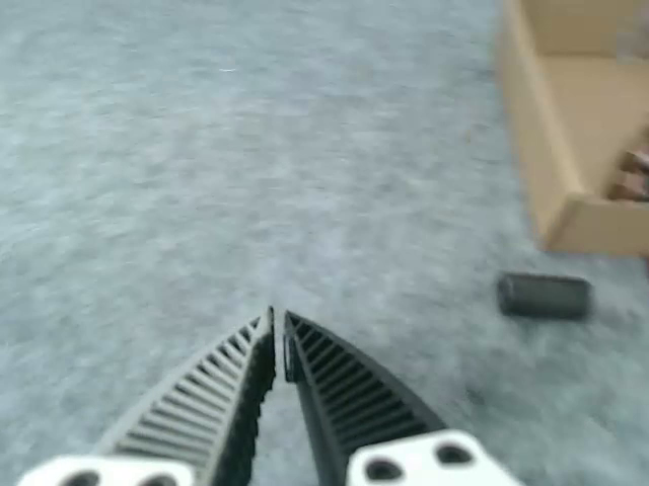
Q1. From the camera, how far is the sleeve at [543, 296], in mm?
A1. 174

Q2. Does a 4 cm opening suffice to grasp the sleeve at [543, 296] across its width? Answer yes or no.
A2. Yes

